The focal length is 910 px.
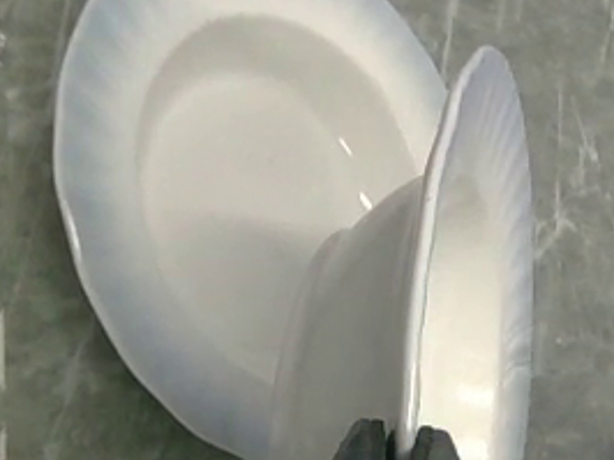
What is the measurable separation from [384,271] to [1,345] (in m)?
0.175

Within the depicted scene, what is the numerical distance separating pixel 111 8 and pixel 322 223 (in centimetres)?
12.8

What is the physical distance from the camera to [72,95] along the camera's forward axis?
300 millimetres

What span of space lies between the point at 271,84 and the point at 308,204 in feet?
0.171

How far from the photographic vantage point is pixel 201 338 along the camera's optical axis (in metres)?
0.312

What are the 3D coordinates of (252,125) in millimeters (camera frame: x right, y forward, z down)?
(-20, 380, -41)

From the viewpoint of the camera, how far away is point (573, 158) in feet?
1.897

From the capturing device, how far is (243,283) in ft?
1.230

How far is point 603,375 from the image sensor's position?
0.557 meters

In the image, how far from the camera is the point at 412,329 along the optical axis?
0.488 feet

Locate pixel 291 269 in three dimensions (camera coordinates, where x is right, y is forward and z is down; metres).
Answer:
(-0.005, 0.390, 0.017)

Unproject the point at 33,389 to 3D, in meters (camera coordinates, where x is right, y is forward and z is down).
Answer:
(-0.089, 0.310, 0.053)

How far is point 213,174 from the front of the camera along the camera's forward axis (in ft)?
1.198

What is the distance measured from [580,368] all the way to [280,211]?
0.251 m

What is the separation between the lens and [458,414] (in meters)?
0.260

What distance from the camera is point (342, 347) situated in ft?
0.583
